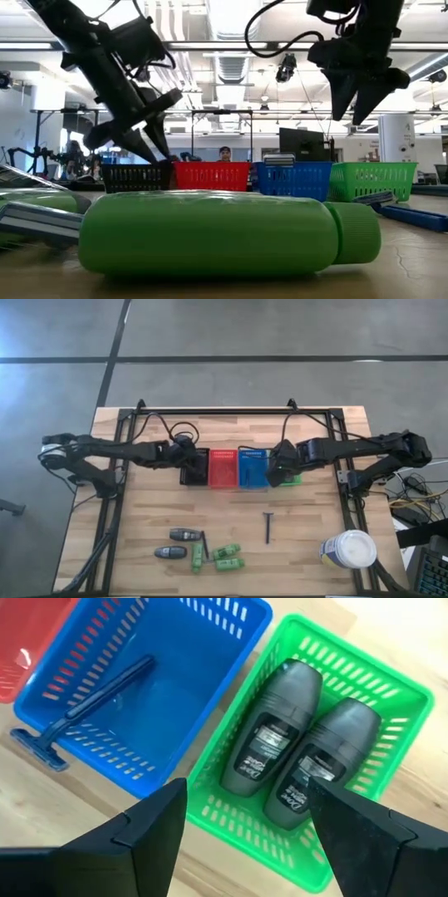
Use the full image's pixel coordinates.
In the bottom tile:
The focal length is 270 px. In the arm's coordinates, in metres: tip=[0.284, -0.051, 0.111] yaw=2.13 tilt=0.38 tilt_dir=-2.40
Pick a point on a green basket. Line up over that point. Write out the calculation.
Green basket: at (395, 706)
Where the gripper would land: (252, 774)
Error right in the image ~ 0.103 m
Error up in the image ~ 0.050 m
Image right, in the arm's axes = (cos(yaw), sin(yaw)) = (cos(2.13), sin(2.13)) = (-0.531, 0.848)
Image up, in the arm's axes = (-sin(yaw), cos(yaw)) = (-0.848, -0.531)
Move = error right * image right + error up * image up = 0.103 * (-0.531, 0.848) + 0.050 * (-0.848, -0.531) = (-0.097, 0.061) m
Goal = tip + move = (0.284, -0.051) + (-0.097, 0.061) = (0.187, 0.010) m
Distance to move = sqrt((-0.097)**2 + 0.061**2) = 0.115 m
Lined up already (within 0.02 m)? 0.115 >= 0.02, so no
